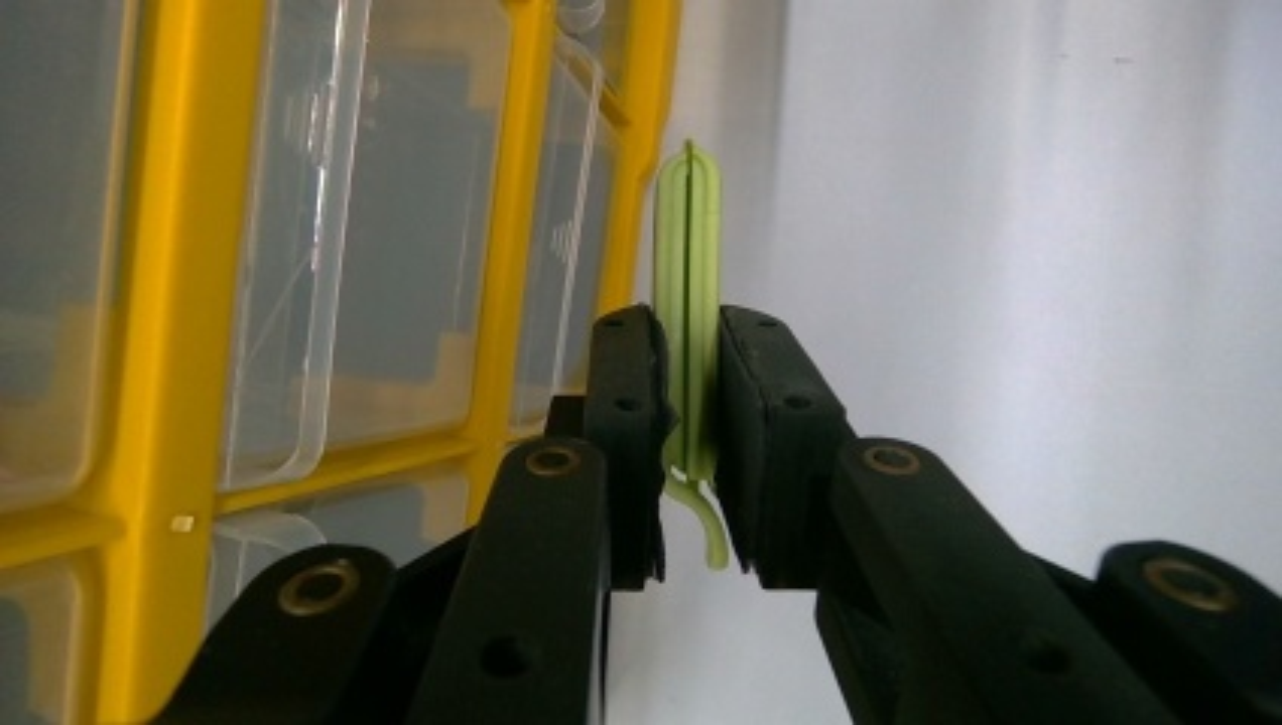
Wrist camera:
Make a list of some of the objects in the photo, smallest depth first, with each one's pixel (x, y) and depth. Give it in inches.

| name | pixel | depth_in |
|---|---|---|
| clear plastic bin | [403, 518] | 6.3 |
| clear plastic bin | [579, 155] | 8.3 |

